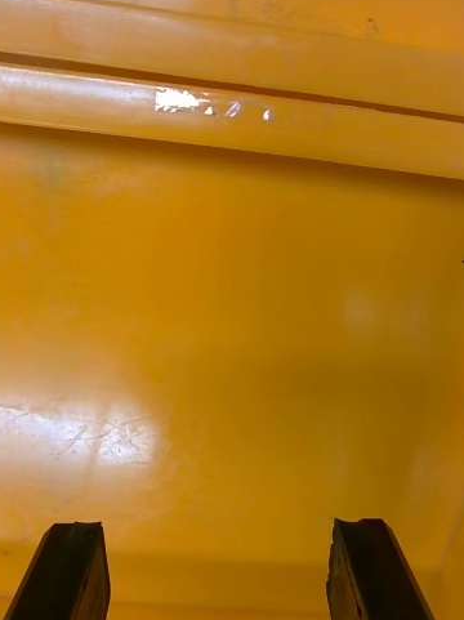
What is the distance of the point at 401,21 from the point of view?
18.4cm

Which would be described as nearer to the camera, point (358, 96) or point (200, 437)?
point (358, 96)

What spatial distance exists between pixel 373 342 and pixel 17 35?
185mm

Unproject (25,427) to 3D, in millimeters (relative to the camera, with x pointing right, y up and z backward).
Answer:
(-102, -58, -247)

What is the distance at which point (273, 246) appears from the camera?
217 millimetres

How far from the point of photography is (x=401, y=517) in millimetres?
280

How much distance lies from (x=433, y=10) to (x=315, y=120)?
91 millimetres

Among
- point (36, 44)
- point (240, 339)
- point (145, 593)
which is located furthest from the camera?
point (145, 593)

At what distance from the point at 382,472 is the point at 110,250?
17.9cm

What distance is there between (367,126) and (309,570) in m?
0.25

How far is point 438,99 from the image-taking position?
0.14m

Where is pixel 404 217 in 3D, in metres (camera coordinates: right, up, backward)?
(0.073, 0.039, -0.214)

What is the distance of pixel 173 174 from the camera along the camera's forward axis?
7.98 inches

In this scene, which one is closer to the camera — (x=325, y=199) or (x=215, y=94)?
(x=215, y=94)

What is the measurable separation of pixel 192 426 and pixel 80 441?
2.23 inches

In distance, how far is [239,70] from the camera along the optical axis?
0.13 m

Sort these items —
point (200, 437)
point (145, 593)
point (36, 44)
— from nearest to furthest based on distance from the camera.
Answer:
point (36, 44) < point (200, 437) < point (145, 593)

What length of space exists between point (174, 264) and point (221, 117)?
91mm

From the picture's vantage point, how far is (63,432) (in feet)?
0.82

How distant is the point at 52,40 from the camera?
12.7 cm

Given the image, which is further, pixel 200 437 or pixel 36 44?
pixel 200 437

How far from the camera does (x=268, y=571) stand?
29.2 centimetres

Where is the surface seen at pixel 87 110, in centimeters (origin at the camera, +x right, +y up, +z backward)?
(-3.9, 5.4, -13.4)
